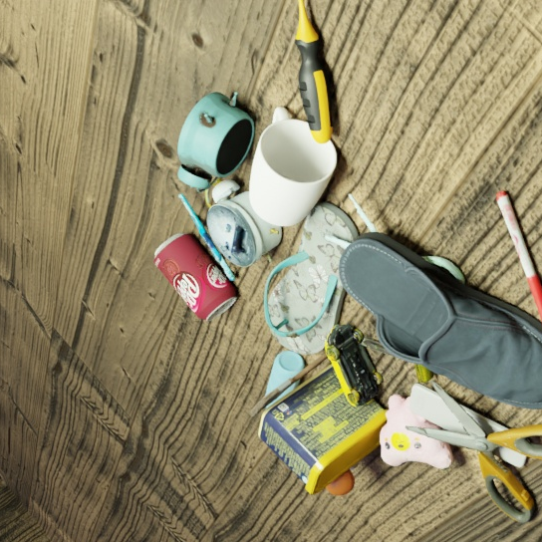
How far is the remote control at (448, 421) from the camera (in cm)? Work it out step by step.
Opposite edges: (409, 395), (526, 457)
Physical size across the line of sight ~ 14.8 cm
Size in pixels = sqrt((526 - 409)**2 + (457 - 395)**2) = 132 px
Focal length ~ 910 px
Depth = focal length * physical size / size in pixels = 910 * 14.8 / 132 = 102.0 cm
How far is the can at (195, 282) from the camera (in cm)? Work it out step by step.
Opposite edges: (167, 239), (224, 312)
Physical size across the line of sight ~ 12.4 cm
Size in pixels = sqrt((224 - 167)**2 + (312 - 239)**2) = 93 px
Depth = focal length * physical size / size in pixels = 910 * 12.4 / 93 = 121.3 cm
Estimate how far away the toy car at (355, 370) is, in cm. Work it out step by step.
Opposite edges: (336, 326), (369, 402)
Physical size across the line of sight ~ 9.9 cm
Size in pixels = sqrt((369 - 336)**2 + (402 - 326)**2) = 83 px
Depth = focal length * physical size / size in pixels = 910 * 9.9 / 83 = 108.5 cm
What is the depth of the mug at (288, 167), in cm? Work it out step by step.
Opposite edges: (308, 123), (259, 216)
Physical size across the line of sight ~ 11.1 cm
Size in pixels = sqrt((308 - 259)**2 + (216 - 123)**2) = 105 px
Depth = focal length * physical size / size in pixels = 910 * 11.1 / 105 = 96.2 cm
